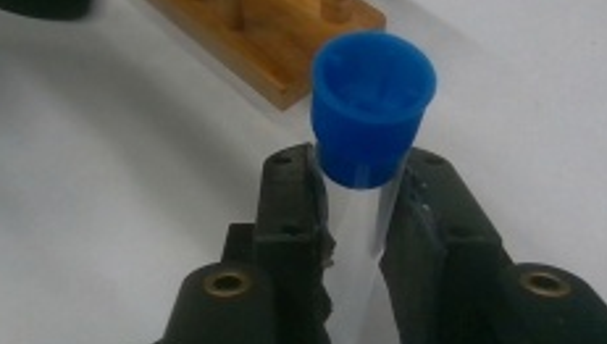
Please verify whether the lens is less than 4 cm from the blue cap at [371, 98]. nope
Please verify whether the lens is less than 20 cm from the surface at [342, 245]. yep
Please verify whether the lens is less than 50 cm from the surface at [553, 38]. yep
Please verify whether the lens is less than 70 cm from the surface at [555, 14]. yep
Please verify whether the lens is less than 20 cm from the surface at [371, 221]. yep
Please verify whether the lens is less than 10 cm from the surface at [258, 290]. yep
